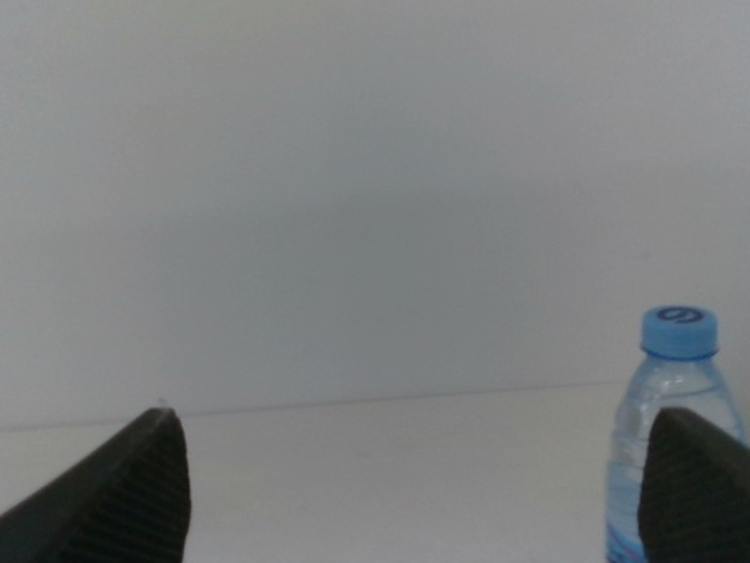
Q: Going 30 centimetres along the direction the fingers point: short of the bottle still?
A: no
Q: Which way should I jog the tool to line it up with the bottle, left or right? Tell me briefly.
A: Hmm, right.
